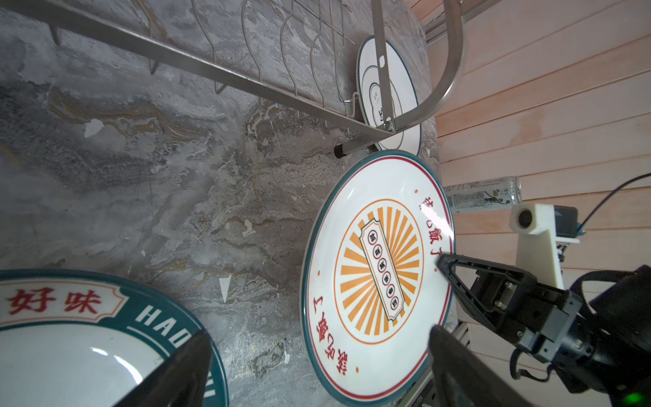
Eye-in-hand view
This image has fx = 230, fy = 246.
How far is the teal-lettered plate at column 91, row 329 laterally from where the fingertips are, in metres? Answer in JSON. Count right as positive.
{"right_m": -0.126}
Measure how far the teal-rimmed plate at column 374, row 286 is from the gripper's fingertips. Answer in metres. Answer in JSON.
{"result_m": 0.124}
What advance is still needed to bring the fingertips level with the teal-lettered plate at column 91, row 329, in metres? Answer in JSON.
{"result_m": 0.026}
